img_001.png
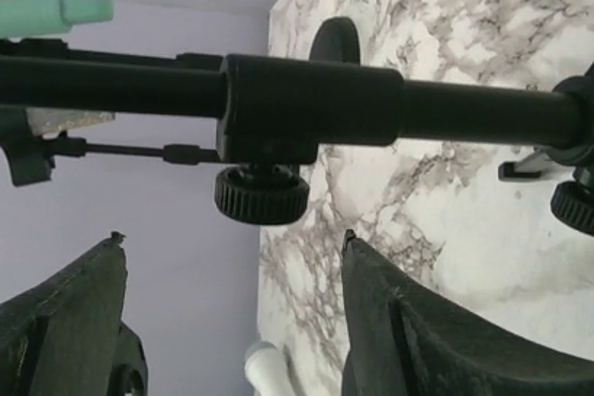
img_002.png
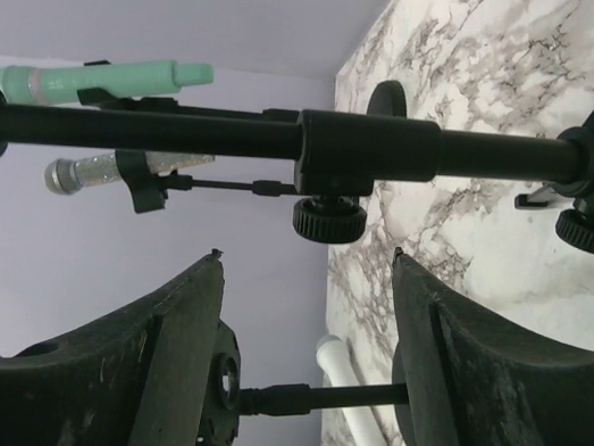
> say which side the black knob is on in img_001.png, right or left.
Right
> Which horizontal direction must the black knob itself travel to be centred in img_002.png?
Left
